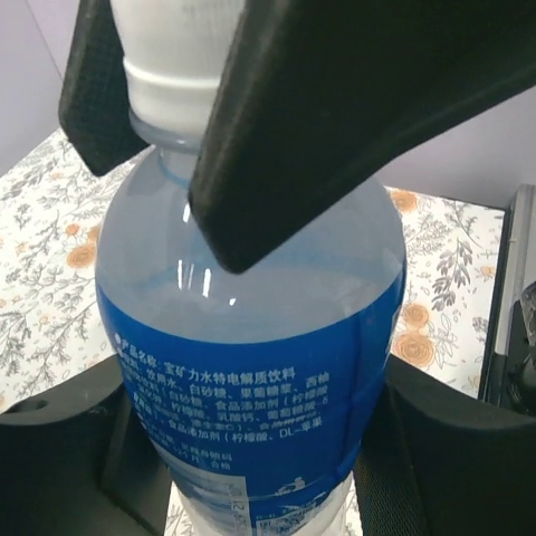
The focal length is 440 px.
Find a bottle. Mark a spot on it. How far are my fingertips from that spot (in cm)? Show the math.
Where the fingertips would meet: pixel (260, 325), depth: about 14.9 cm
Bottle: pixel (252, 369), depth: about 6.4 cm
Ahead = object depth - fingertip depth = 6.4 - 14.9 = -8.5 cm
Right of the fingertips: about 0.0 cm
Down from the fingertips: about -0.4 cm
Straight-line distance = sqrt(ahead^2 + right^2 + down^2) = sqrt((-8.5)^2 + 0.0^2 + (-0.4)^2) = 8.5 cm
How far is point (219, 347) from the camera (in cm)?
6.3
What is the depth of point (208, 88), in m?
0.055
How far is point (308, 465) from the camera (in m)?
0.083
